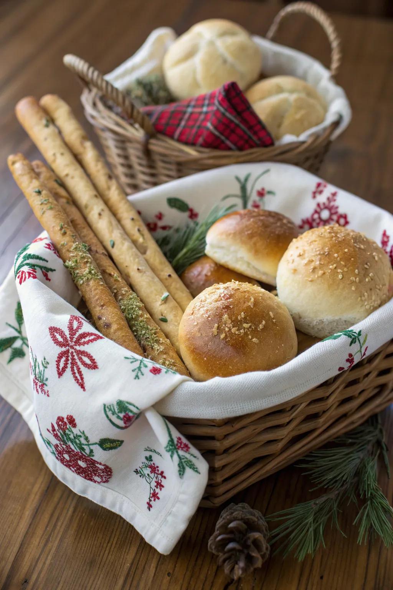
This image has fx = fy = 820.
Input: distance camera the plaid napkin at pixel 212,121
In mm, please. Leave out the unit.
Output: 661
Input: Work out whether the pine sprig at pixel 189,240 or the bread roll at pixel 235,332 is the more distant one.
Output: pine sprig
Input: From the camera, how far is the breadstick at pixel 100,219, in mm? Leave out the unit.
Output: 602
